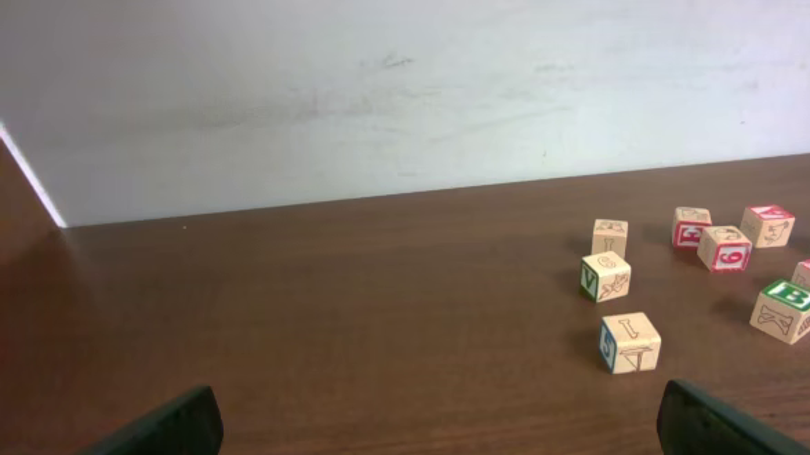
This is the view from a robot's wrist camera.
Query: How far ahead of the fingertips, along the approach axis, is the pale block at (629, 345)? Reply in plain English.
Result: About 17.9 centimetres along the axis.
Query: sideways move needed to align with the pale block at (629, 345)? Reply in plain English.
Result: 13.0 centimetres to the right, roughly.
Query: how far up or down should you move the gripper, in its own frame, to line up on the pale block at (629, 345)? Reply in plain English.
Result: Move 12.3 centimetres down.
